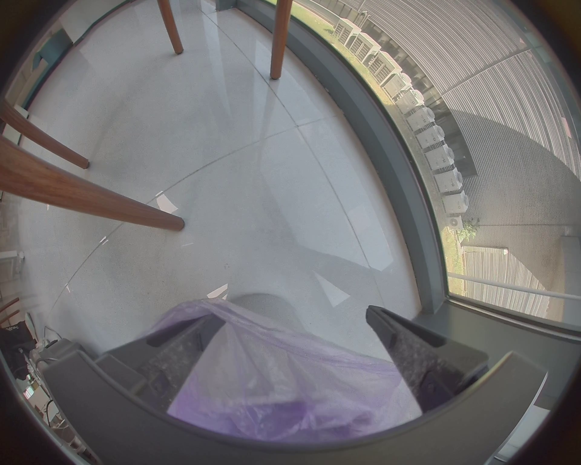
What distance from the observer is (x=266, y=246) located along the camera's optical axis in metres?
0.302

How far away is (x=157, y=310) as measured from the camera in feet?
0.841

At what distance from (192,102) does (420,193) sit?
1.958 feet

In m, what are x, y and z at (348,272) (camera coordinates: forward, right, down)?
(0.335, 0.128, 0.087)

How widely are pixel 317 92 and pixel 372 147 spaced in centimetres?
19.9

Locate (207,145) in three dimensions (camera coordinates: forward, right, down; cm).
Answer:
(27.8, -17.4, -18.2)

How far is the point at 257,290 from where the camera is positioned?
299 mm

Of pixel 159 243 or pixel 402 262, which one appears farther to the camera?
pixel 402 262

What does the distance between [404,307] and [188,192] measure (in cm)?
62.1

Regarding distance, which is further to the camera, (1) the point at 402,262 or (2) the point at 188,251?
(1) the point at 402,262

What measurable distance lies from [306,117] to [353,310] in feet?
1.531

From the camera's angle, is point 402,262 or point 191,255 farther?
point 402,262

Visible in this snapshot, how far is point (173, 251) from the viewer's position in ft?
0.880

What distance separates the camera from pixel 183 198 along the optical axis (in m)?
0.272

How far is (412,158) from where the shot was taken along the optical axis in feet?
1.013

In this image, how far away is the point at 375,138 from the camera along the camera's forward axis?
11.81 inches

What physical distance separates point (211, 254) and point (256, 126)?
281mm

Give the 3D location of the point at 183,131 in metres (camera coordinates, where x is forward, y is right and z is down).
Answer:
(0.267, -0.237, -0.224)

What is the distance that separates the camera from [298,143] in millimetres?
311

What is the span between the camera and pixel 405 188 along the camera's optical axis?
308mm

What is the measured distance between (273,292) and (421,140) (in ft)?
1.574
